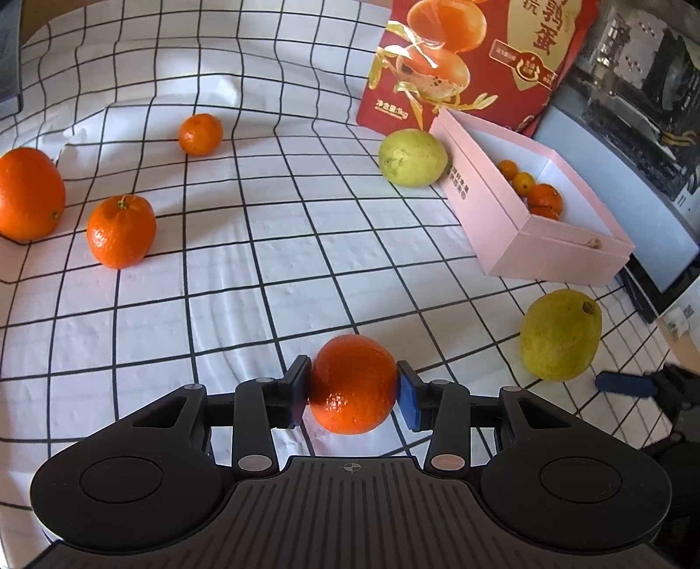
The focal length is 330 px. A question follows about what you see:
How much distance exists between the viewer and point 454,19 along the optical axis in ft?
0.827

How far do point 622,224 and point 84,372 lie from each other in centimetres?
54.7

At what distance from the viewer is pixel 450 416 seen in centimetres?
7.8

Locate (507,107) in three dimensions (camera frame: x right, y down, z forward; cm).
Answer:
(19.7, -22.7, 33.1)

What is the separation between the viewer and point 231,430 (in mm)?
134

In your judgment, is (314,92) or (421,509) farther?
(314,92)

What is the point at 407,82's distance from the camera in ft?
1.056

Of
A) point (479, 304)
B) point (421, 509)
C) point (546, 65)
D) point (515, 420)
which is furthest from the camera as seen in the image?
point (546, 65)

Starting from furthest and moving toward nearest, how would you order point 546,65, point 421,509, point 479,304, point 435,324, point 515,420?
1. point 546,65
2. point 479,304
3. point 435,324
4. point 515,420
5. point 421,509

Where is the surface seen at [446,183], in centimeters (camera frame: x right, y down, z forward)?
(9.9, -10.7, 31.2)

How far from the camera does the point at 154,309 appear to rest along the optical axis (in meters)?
0.167

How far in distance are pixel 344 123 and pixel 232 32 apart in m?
0.185

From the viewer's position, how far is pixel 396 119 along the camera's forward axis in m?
0.360

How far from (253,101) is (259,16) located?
0.119m

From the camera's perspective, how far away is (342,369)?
122 millimetres

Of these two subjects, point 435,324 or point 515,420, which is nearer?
point 515,420

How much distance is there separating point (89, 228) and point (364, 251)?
191 millimetres

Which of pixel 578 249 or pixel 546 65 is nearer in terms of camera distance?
pixel 578 249

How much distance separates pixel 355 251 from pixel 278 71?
236 millimetres

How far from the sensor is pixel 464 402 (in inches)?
3.32

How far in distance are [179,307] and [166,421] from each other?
0.113 m

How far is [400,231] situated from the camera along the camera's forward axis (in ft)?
0.859

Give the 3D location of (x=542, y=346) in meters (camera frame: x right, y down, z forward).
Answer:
(0.121, 0.037, 0.179)
